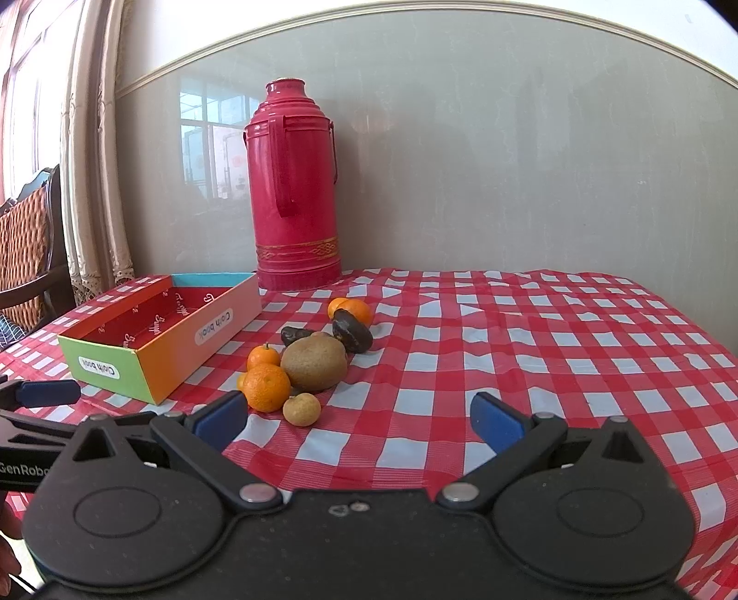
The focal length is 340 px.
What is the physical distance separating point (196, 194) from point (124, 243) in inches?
10.23

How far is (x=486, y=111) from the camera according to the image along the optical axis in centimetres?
51.6

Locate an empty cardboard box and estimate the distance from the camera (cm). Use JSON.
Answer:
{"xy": [152, 369], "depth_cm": 26.5}

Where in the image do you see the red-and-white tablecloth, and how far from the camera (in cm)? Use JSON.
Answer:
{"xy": [531, 351], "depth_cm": 32.3}

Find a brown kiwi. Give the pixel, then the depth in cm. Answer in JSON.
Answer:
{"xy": [315, 363], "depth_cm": 27.5}

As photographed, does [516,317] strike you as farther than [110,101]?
No

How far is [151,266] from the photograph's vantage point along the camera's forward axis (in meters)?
0.804

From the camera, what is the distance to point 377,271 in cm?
62.0

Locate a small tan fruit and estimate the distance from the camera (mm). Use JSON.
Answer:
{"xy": [301, 409], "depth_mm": 239}

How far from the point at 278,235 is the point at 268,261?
0.050 meters

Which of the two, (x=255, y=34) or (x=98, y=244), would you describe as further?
(x=98, y=244)

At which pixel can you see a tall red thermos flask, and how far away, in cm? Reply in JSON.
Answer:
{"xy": [293, 185], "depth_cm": 49.4}

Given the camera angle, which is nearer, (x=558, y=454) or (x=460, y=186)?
(x=558, y=454)

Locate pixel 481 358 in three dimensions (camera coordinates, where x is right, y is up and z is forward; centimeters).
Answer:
(11.9, -4.4, 31.9)

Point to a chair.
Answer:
(28, 249)

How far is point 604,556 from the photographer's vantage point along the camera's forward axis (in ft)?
0.107

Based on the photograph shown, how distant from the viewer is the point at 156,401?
26.7cm

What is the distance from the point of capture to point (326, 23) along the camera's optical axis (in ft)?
1.657

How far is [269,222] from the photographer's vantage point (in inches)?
20.67

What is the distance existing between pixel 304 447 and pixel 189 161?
73.1 cm

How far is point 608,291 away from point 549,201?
201 millimetres

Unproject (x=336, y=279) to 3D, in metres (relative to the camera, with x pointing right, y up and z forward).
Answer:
(-0.041, 0.057, 0.591)

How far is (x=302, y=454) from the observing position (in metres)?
0.219
